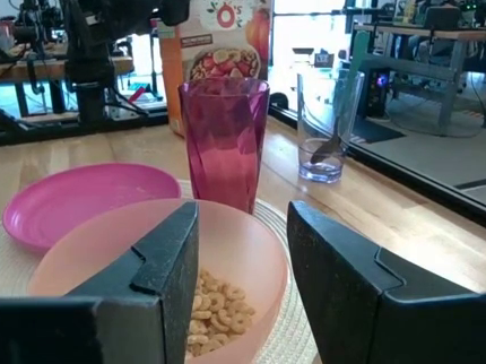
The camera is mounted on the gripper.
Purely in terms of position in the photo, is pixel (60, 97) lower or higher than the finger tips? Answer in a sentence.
In the photo, pixel (60, 97) appears higher than the finger tips.

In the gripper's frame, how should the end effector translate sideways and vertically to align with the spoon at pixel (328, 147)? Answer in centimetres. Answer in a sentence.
Move the gripper 13.6 cm to the right and 9.9 cm down.

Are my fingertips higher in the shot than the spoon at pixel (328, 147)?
No.

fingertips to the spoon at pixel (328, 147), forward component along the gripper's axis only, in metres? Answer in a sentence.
The gripper's remaining advance to be level with the spoon at pixel (328, 147) is 0.366 m.

